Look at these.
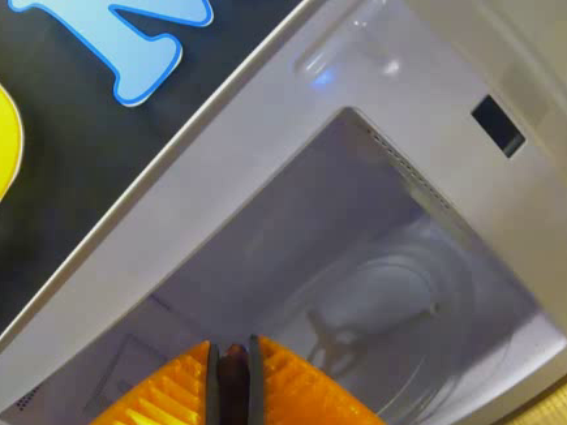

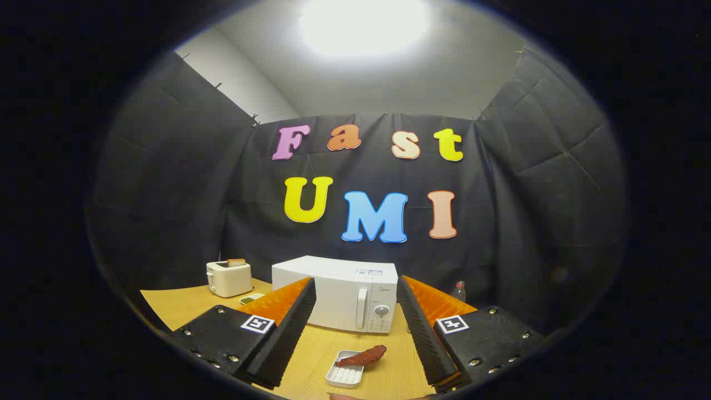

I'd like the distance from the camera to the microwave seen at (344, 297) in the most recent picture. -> 45.9 centimetres.
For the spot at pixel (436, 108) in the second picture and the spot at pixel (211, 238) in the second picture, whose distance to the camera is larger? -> The spot at pixel (436, 108) in the second picture.
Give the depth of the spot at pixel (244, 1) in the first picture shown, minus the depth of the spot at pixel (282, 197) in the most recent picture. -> -57.6 centimetres.
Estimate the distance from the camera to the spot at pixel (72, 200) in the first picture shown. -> 57.1 centimetres.
